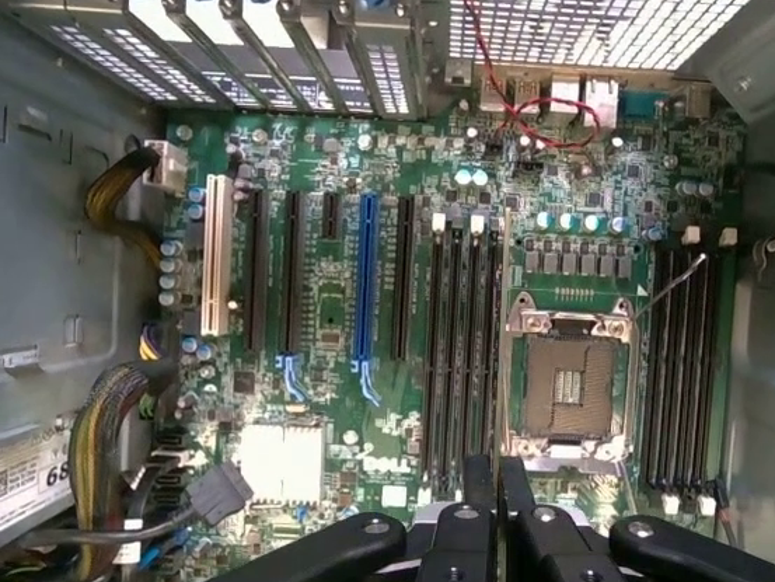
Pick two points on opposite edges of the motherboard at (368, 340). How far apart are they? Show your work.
Physical size ≈ 31.0 cm
Opposite edges: (174, 349), (729, 324)
Size in pixels = √((729 - 174)² + (349 - 324)²) = 556 px
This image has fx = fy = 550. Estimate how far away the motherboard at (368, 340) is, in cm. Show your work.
Depth = focal length · physical size / size in pixels = 550 · 31.0 / 556 = 30.7 cm
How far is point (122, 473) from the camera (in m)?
0.299
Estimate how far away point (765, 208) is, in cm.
28.5
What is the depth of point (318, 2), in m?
0.196
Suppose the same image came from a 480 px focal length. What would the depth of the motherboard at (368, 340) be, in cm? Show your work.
Depth = focal length · physical size / size in pixels = 480 · 31.0 / 556 = 26.8 cm
